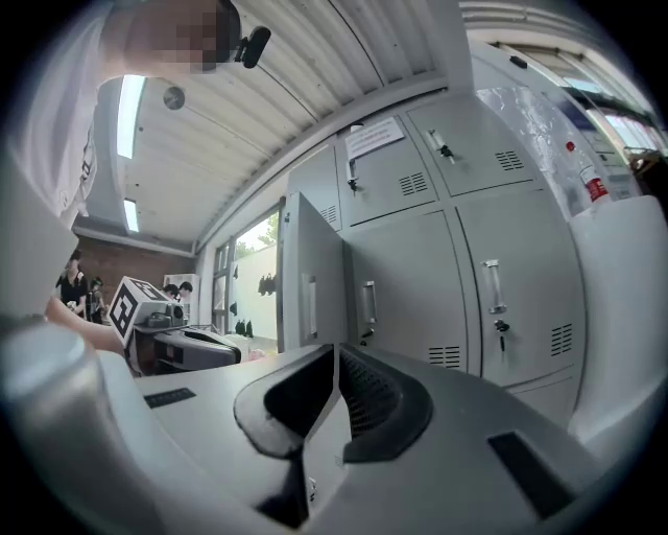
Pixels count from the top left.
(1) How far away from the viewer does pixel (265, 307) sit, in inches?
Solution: 75.5 inches
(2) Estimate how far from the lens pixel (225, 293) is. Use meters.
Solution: 2.670 meters
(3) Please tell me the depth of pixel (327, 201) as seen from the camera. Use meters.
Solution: 0.549 meters
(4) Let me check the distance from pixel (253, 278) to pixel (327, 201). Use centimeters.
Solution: 206.4 centimeters
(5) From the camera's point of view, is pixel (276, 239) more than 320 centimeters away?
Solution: no
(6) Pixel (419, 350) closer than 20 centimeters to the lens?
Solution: no
